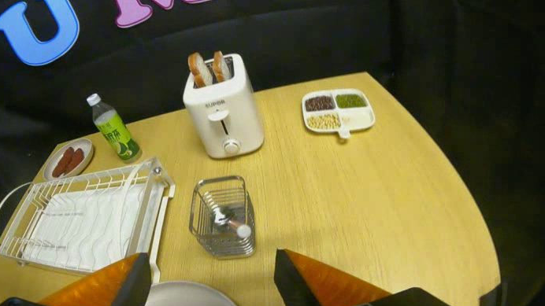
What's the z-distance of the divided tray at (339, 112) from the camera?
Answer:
538 mm from the camera.
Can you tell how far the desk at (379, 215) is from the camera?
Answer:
The desk at (379, 215) sits about 353 mm away.
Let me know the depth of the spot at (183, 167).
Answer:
That's 513 mm.
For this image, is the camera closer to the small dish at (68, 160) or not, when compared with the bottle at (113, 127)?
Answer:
no
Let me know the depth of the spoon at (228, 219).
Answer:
Around 374 mm.
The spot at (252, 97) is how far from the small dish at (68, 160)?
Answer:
Around 585 mm, point to point.
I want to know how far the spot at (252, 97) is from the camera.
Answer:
Roughly 471 mm from the viewpoint.
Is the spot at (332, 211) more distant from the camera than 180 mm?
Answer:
yes
